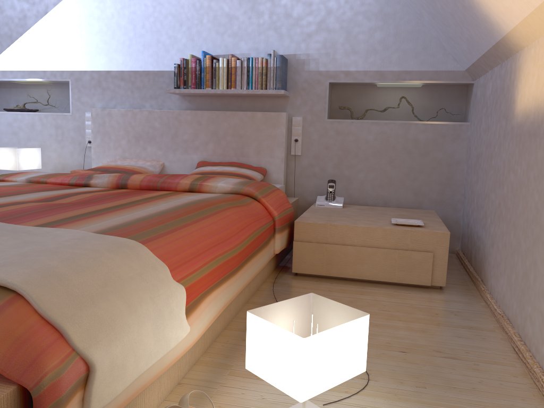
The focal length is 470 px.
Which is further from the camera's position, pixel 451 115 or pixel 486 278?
pixel 451 115

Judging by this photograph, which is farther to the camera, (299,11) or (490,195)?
(299,11)

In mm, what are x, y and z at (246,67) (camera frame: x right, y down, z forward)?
(-184, -999, 3439)

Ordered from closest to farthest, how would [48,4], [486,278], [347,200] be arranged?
[486,278], [347,200], [48,4]

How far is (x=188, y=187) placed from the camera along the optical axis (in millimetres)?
2675

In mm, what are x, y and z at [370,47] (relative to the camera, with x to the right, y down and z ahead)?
(710, -1133, 3411)

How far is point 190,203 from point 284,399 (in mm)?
1006

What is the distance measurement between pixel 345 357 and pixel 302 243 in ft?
4.90

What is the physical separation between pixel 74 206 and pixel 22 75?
2786 millimetres

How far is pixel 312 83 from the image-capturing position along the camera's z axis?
11.6 ft

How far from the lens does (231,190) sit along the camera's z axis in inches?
103

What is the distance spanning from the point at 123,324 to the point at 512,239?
1.73 metres

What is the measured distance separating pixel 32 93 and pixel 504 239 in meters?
4.21

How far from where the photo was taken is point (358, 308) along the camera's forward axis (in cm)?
229

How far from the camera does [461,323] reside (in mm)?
2131

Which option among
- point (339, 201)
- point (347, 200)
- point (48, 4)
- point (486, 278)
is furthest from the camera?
point (48, 4)

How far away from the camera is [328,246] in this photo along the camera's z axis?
270cm

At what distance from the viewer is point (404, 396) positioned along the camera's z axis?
4.96ft

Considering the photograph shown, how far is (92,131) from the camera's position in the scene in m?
3.91

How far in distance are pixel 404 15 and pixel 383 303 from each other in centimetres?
210

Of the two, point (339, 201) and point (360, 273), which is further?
point (339, 201)

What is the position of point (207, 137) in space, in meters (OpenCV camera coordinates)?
(-0.50, -0.52, 3.68)

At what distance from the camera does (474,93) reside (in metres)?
3.24
